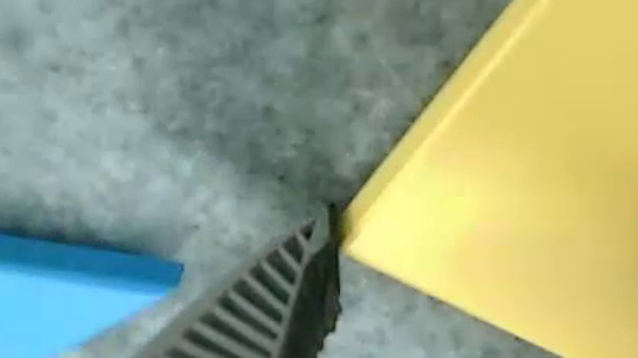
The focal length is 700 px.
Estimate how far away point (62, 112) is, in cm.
9.7
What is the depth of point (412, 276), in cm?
11.0
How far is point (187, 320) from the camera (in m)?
0.09
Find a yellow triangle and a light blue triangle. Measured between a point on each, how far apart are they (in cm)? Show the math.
Yellow triangle: at (539, 179), depth ≈ 10.2 cm
Light blue triangle: at (34, 295), depth ≈ 10.2 cm
Gap in the image plane ≈ 7.5 cm
Depth gap = 10.2 − 10.2 = 0.0 cm
Straight-line distance = √(gap in the image plane² + depth gap²) = √(7.5² + 0.0²) = 7.5 cm
